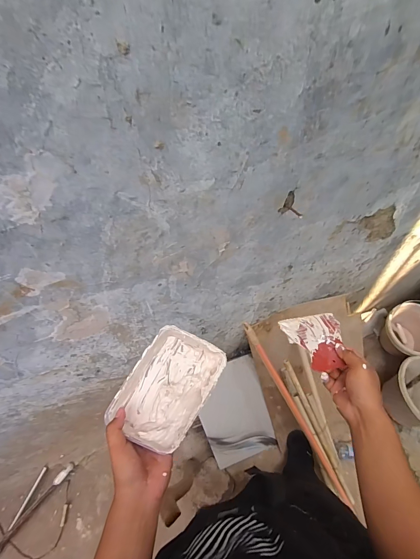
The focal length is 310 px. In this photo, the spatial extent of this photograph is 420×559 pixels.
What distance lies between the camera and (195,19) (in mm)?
311

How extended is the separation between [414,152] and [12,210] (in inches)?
26.74

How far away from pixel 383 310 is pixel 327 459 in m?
0.809

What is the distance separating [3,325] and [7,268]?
0.140m

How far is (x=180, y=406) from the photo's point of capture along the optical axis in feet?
1.531

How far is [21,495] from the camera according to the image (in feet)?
4.358

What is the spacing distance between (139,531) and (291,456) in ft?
3.605

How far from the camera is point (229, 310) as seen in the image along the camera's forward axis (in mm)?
831

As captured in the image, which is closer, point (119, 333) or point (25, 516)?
point (119, 333)

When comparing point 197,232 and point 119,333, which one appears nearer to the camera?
point 197,232

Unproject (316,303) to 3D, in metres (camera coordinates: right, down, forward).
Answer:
(0.361, 0.085, 1.026)

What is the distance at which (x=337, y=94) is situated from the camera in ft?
1.414

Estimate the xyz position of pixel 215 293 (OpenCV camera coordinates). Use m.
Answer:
(0.015, 0.036, 0.730)

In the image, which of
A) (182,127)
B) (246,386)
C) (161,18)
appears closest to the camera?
(161,18)

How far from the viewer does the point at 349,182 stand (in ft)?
1.973

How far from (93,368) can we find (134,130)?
1.942 feet

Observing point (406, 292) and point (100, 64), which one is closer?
point (100, 64)

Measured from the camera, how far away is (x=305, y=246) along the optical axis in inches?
28.45

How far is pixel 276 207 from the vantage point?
57.3 cm

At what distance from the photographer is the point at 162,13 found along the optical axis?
299 millimetres

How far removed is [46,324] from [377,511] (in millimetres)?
588

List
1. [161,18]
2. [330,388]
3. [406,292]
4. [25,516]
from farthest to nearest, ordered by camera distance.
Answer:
[406,292], [25,516], [330,388], [161,18]

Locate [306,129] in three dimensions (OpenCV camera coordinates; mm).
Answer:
(139, -208, 459)
